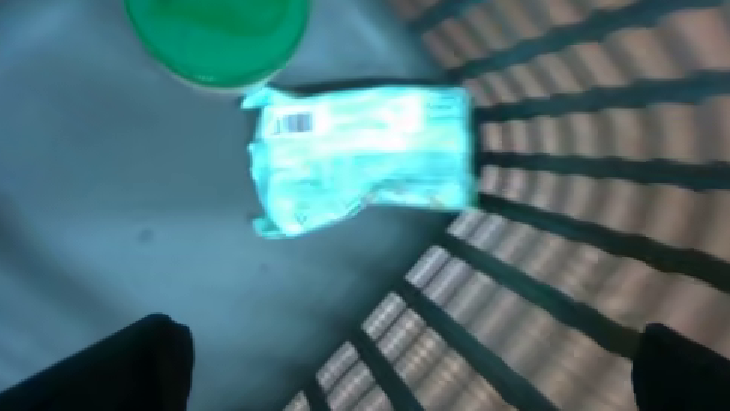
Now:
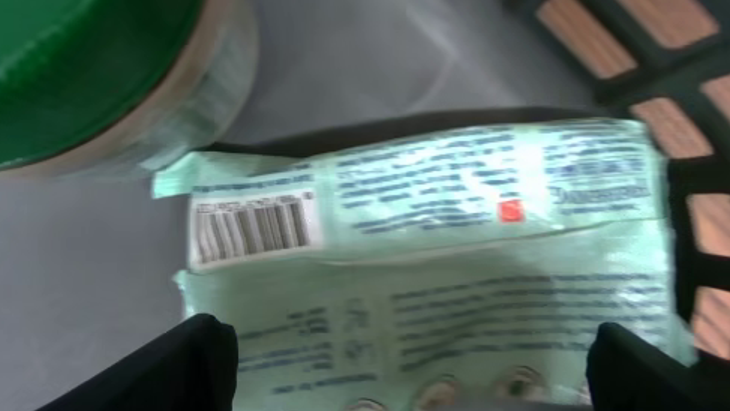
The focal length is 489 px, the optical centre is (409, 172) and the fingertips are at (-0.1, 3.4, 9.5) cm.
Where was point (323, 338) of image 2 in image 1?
[320, 172]
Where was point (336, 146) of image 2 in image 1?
[328, 89]
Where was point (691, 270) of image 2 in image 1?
[483, 156]
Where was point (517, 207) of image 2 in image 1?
[406, 122]
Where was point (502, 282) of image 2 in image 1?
[398, 153]
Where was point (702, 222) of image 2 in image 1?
[488, 135]
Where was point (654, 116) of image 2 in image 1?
[470, 86]
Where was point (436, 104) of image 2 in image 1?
[371, 73]
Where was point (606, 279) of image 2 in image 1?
[442, 154]
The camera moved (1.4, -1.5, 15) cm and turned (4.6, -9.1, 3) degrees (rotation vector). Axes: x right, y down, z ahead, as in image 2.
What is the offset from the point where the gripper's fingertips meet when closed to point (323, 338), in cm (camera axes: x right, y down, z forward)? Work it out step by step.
In image 1: (320, 172)
Lens distortion: small
Without the rotation = (320, 172) rotated by (-4.6, 9.1, -3) degrees = (400, 214)
Shift in y = 214 − 338 = -124 px
Pixels from centre = 214 − 172 = 42 px
Depth = (focal length × move down − pixels from centre × move ahead) ÷ shift = (489 × (-1.5) − 42 × 15) ÷ (-124) = (-733.5 − 630) ÷ (-124) = -1363.5 ÷ (-124) = 11.0 cm
Right of the camera = (x − centre x) × depth ÷ focal length = (323 − 409) × 11.0 ÷ 489 = -1.9 cm
Down from the camera = (y − centre y) × depth ÷ focal length = (338 − 172) × 11.0 ÷ 489 = 3.7 cm
From the fingertips = (right, down, depth) − fingertips = (-1.9, 3.7, 11.0) − (-0.1, 3.4, 9.5) = (-1.8, 0.3, 1.5) cm
Would the fingertips close on that exact spot? maybe
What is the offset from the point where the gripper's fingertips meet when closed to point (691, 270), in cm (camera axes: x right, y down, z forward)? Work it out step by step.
In image 1: (483, 156)
Lens distortion: small
Without the rotation = (483, 156) rotated by (-4.6, 9.1, -3) degrees = (565, 189)
Shift in x = 565 − 691 = -126 px
Pixels from centre = 565 − 409 = 156 px
Depth = (focal length × move right − pixels from centre × move ahead) ÷ shift = (489 × 1.4 − 156 × 15) ÷ (-126) = (684.6 − 2340) ÷ (-126) = -1655.4 ÷ (-126) = 13.1 cm
Right of the camera = (x − centre x) × depth ÷ focal length = (691 − 409) × 13.1 ÷ 489 = 7.6 cm
Down from the camera = (y − centre y) × depth ÷ focal length = (270 − 172) × 13.1 ÷ 489 = 2.6 cm
From the fingertips = (right, down, depth) − fingertips = (7.6, 2.6, 13.1) − (-0.1, 3.4, 9.5) = (7.7, -0.8, 3.6) cm
Would the fingertips close on that exact spot? no
